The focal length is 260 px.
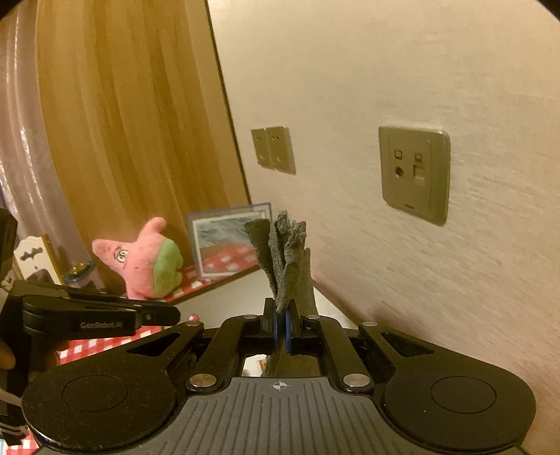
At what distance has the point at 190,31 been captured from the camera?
50.2 cm

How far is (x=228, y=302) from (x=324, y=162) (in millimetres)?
292

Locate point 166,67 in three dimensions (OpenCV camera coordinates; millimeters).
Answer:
(-293, -454, 518)

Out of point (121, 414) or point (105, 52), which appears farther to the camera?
point (105, 52)

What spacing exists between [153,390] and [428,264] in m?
0.28

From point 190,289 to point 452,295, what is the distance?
1.904 ft

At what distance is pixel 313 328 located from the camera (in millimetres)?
95

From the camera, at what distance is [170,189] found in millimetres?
645

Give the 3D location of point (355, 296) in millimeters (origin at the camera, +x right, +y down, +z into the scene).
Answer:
(129, 93, 424)

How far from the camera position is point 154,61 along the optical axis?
0.50 metres

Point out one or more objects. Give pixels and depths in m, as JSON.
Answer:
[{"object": "grey cloth", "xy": [285, 252], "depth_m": 0.112}]

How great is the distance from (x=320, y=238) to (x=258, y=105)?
0.982 ft

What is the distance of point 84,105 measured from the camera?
0.45 meters

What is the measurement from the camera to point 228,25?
1.475ft

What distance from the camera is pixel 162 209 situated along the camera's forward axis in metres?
0.65

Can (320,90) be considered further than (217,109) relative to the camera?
No

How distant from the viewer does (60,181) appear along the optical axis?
1.600 ft
